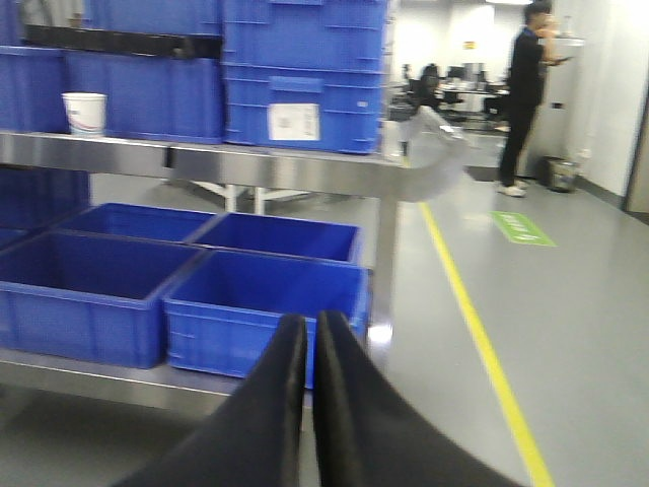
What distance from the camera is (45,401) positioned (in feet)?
5.042

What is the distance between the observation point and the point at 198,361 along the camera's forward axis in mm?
1075

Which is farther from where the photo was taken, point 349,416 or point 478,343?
point 478,343

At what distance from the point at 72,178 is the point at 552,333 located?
76.57 inches

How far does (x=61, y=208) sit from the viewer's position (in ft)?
4.961

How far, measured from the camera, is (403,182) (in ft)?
2.754

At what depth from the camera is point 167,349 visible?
1.105m

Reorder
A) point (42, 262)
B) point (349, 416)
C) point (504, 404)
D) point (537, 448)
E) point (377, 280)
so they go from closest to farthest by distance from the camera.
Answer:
1. point (349, 416)
2. point (377, 280)
3. point (42, 262)
4. point (537, 448)
5. point (504, 404)

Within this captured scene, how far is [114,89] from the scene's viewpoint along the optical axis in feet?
3.405

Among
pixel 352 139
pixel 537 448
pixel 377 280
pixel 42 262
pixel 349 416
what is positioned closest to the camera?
pixel 349 416

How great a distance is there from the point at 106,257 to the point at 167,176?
56.1 cm

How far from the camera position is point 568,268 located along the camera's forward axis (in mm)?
2878

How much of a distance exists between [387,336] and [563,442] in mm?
944

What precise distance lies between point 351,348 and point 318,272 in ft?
3.827

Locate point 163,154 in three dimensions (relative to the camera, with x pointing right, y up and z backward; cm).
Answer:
(-27.0, 12.0, -90.1)

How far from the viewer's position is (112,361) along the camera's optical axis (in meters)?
1.072

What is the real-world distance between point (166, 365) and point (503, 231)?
2.864 m

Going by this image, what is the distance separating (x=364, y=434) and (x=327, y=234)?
4.662 feet

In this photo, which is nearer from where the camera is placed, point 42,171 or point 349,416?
point 349,416

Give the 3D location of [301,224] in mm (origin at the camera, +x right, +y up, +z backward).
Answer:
(-38, -9, -1484)

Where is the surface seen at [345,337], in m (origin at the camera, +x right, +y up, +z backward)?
(0.006, -0.024, -0.103)

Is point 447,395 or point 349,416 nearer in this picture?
point 349,416

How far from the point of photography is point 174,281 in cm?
115.8
